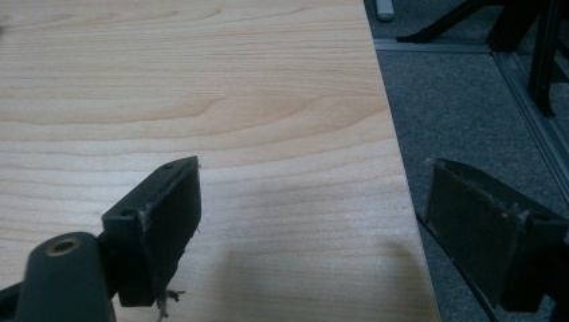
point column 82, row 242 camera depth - 0.060 m
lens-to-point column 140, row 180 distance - 0.134 m
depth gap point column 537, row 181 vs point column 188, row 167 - 0.703 m
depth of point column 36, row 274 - 0.052 m
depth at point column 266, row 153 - 0.140 m
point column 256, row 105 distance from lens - 0.160 m
